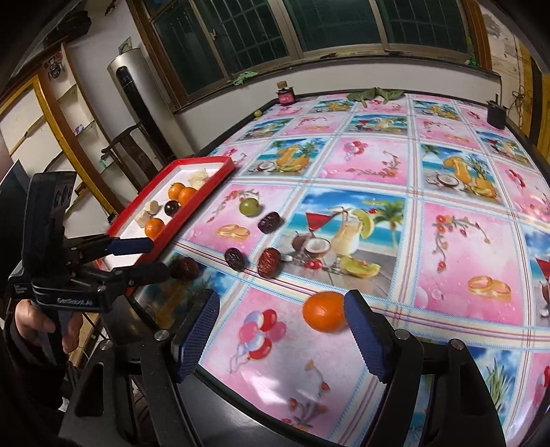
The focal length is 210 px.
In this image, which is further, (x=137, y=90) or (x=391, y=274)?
(x=137, y=90)

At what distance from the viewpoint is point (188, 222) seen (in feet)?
1.03

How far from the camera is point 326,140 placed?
14.05 inches

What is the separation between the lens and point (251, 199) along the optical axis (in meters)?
0.26

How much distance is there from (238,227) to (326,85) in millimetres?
1355

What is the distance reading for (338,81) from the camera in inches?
41.88

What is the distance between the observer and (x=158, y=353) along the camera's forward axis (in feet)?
0.20

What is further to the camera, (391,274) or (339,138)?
(339,138)

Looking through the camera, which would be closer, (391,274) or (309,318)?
(309,318)

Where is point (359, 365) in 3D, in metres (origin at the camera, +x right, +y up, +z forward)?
(0.056, -0.092, 0.123)

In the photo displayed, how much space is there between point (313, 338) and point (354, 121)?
0.43 m

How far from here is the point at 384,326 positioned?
0.249 ft

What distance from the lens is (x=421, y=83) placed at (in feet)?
2.63

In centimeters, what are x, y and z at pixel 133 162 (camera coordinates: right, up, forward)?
(-123.4, 62.3, 138.0)

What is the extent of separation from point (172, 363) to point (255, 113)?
2.368 feet

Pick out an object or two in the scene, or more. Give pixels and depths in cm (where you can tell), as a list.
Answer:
- dark container [496, 115]
- small green fruit [257, 112]: 61.8 cm
- red-rimmed white tray [203, 160]: 40.8 cm
- pink jar [286, 95]: 60.1 cm
- tall white appliance [132, 86]: 112.6 cm

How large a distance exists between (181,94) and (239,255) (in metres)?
2.27

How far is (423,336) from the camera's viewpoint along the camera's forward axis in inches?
4.70
